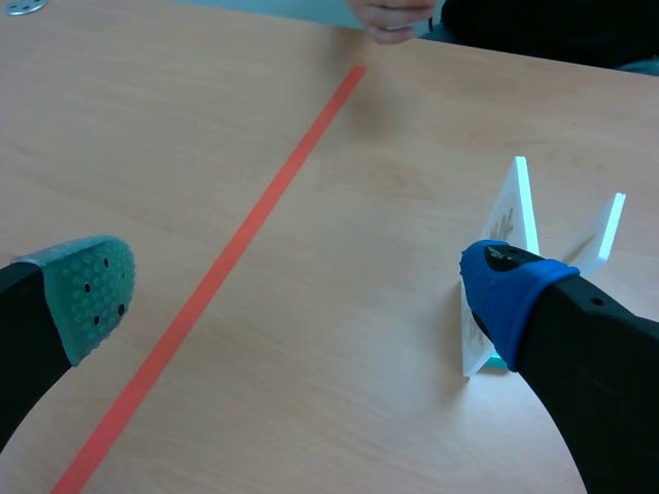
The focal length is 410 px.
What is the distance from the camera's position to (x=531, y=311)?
0.287 feet

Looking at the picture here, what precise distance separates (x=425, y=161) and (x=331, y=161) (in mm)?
107

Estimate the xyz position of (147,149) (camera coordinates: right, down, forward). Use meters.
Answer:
(-0.234, -0.119, 0.497)

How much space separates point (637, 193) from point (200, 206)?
459 millimetres

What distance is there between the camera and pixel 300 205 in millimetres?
429

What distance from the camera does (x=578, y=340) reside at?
0.243 feet

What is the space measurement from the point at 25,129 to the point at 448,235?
0.570 metres

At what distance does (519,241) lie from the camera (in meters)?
0.212

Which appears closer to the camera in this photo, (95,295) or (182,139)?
(95,295)

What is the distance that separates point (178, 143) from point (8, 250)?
0.216 metres

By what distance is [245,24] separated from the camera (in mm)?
651

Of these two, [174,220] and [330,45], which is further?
[330,45]

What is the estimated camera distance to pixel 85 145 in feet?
1.672

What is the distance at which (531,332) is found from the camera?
0.292ft

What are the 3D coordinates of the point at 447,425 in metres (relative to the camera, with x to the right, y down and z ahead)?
(0.084, 0.136, 0.301)

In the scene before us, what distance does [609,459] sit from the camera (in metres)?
0.067

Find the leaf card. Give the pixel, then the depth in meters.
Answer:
[504,217], 0.248 meters

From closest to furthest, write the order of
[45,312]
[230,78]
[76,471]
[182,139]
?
[45,312], [76,471], [182,139], [230,78]
